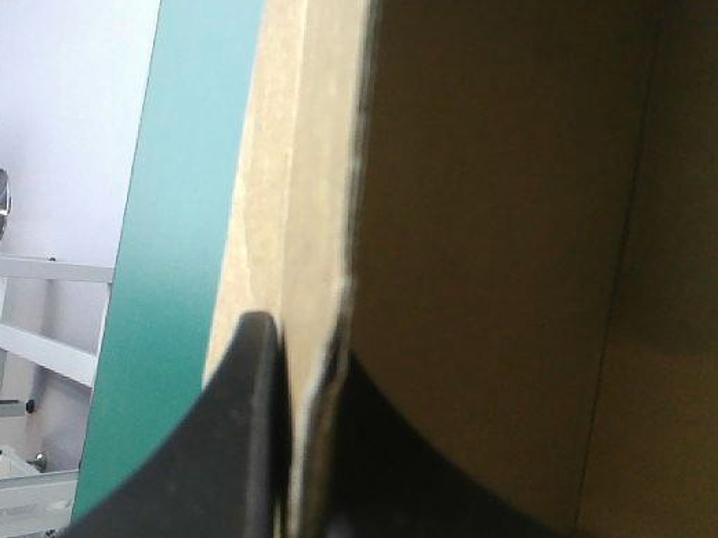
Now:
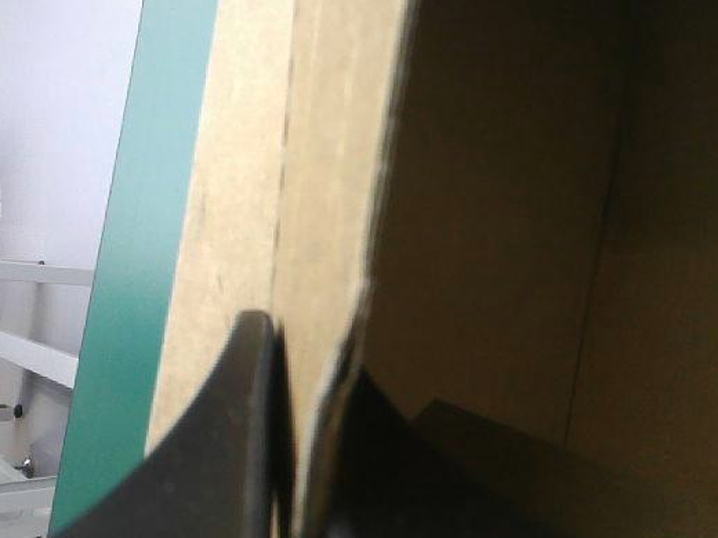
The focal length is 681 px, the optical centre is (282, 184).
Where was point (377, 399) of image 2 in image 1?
on the gripper
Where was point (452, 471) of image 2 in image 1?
on the gripper
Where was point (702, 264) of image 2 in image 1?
out of view
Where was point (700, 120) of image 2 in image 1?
out of view
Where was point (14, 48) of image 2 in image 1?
[24, 47]
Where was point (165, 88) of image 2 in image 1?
[193, 93]
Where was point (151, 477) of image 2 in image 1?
on the gripper
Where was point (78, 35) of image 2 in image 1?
[88, 33]
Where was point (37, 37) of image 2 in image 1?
[48, 36]
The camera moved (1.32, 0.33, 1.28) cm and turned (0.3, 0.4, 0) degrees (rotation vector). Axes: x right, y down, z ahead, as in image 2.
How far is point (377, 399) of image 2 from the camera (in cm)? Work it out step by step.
In image 1: it moves with the camera, so can't triangulate
Estimated depth ≈ 8.7 cm
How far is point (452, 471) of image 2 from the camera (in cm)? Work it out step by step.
In image 1: it moves with the camera, so can't triangulate
Estimated depth ≈ 7.1 cm
